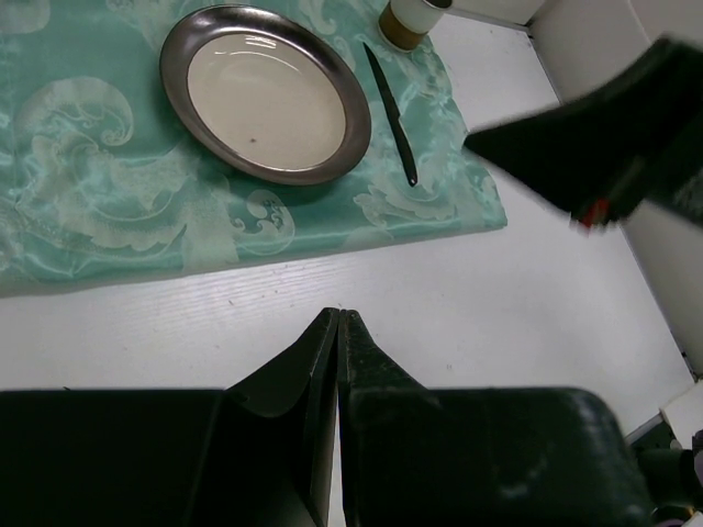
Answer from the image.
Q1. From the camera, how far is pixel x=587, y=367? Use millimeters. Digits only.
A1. 566

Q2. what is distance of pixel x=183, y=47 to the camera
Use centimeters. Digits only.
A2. 41.4

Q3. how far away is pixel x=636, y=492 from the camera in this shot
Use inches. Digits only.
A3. 1.2

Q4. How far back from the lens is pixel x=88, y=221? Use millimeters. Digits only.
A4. 333

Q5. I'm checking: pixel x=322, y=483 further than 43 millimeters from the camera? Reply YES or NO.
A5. YES.

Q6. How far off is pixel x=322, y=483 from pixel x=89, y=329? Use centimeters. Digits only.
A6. 28.6

